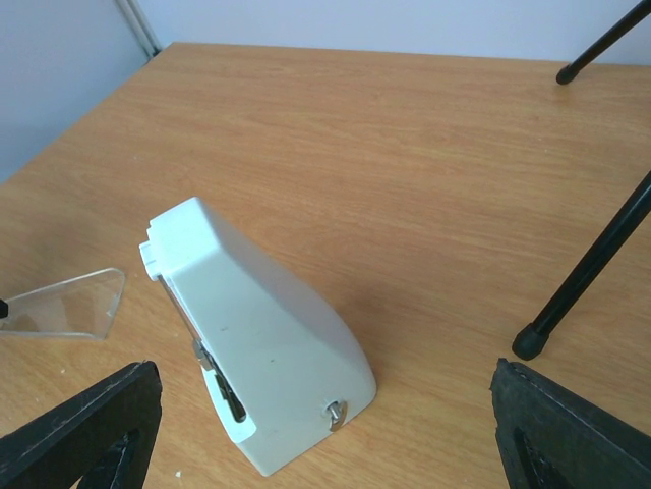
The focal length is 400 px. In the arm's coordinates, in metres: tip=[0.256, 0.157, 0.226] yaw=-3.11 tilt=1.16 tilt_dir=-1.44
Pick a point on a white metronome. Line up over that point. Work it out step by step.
White metronome: at (288, 374)
Spot straight below the gripper: below the picture
Error right in the picture ≈ -0.046 m
Error up in the picture ≈ 0.050 m
Picture right, in the arm's axes = (cos(yaw), sin(yaw)) = (cos(-3.11), sin(-3.11)) = (-1.000, -0.032)
Picture up, in the arm's axes = (-sin(yaw), cos(yaw)) = (0.032, -1.000)
Move = error right · picture right + error up · picture up = -0.046 · (-1.000, -0.032) + 0.050 · (0.032, -1.000) = (0.048, -0.049) m
Goal = tip + move = (0.256, 0.157) + (0.048, -0.049) = (0.304, 0.108) m
Length of the move = √(0.048² + (-0.049)²) = 0.069 m
Lined up before the move (within 0.02 m)? 0.069 ≥ 0.02, so no
